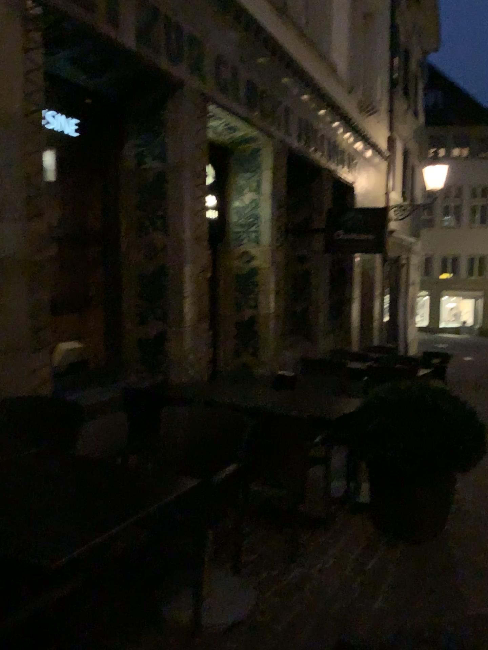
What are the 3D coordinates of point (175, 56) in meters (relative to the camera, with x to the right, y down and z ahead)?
(-0.52, -2.01, 4.16)

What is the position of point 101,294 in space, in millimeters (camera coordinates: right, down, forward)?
(-1176, -194, 4512)

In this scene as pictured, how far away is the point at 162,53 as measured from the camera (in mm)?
3967

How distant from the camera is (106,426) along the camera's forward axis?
12.7 ft

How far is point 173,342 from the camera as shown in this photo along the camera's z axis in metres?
4.25

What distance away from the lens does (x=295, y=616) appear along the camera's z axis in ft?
7.66

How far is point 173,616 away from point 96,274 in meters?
2.97

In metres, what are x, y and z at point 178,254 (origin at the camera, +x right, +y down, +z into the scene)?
(-0.50, -0.50, 4.20)

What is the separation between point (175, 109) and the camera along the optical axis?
415 cm

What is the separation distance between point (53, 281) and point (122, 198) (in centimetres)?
90

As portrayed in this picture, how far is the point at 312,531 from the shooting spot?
10.5 ft

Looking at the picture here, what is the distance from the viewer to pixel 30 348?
2.96 meters

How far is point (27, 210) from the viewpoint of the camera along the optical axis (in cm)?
287

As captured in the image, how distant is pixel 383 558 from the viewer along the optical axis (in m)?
2.91

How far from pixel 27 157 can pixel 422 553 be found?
3005mm
